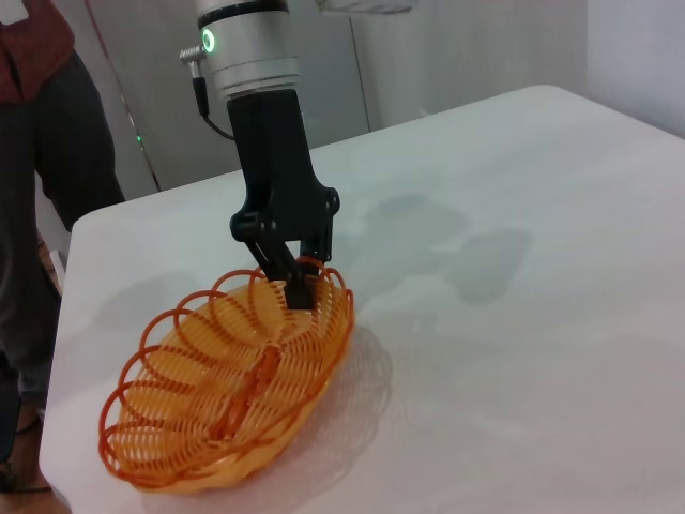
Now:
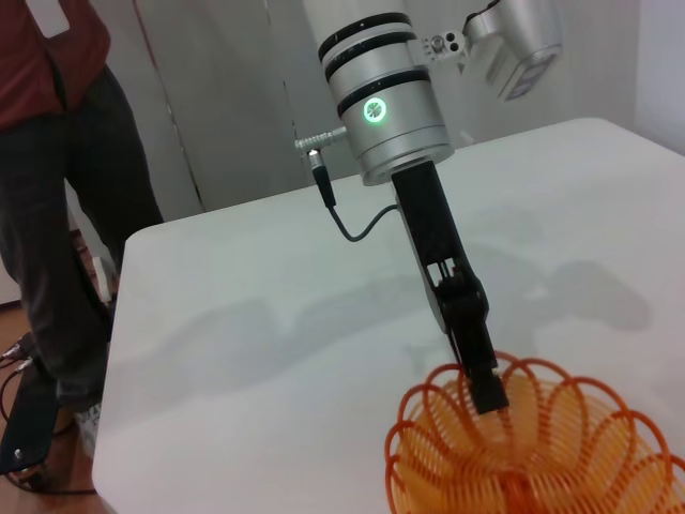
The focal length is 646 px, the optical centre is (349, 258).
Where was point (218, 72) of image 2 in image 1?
[171, 56]
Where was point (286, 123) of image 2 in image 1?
hidden
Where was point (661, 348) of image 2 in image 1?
[610, 301]
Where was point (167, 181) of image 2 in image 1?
[123, 170]
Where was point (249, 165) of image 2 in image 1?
[208, 151]
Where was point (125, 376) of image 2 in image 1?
[73, 358]
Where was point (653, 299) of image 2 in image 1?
[602, 254]
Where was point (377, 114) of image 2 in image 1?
moved
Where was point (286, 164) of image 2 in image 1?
hidden
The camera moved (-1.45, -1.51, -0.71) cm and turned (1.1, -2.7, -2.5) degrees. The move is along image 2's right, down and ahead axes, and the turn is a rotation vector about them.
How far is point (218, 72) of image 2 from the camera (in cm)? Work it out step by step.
Match in image 1: (171, 56)
Lens distortion: small
With the camera's turn undone = (171, 56) rotated by (-1.1, 2.7, 2.5) degrees = (213, 65)
Disparity in y = 65 − 72 = -7 px, too small to triangulate
Depth by eye ≈ 191.7 cm
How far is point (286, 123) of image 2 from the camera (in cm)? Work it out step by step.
Match in image 1: hidden, so can't triangulate
Depth by eye ≈ 202.8 cm
